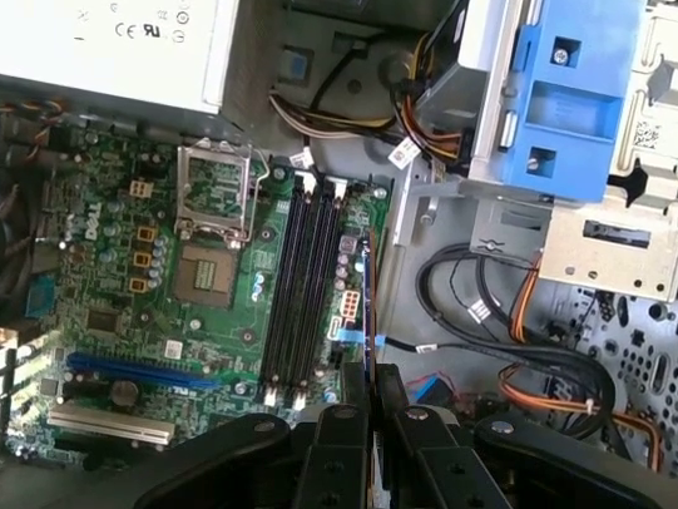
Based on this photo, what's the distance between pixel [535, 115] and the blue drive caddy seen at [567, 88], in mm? approx. 15 millimeters
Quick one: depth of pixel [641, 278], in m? approx. 0.210 meters
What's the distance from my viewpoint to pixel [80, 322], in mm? approx. 352 millimeters
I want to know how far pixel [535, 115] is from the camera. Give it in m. approx. 0.196 meters
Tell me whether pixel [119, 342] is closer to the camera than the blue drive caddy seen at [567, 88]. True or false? false
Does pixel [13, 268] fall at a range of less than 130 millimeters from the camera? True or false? false
